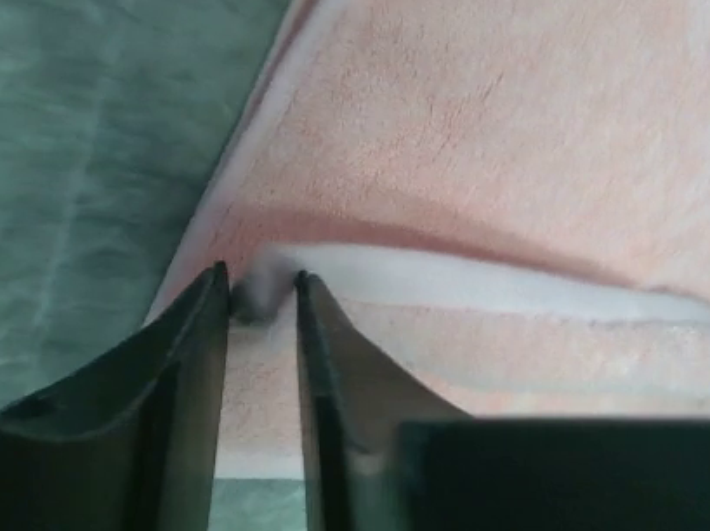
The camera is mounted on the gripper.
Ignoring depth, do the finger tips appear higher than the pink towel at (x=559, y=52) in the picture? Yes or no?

No.

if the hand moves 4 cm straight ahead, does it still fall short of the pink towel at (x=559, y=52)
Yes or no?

Yes.

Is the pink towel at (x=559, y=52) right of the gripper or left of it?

Right.

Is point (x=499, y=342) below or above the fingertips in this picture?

Below.

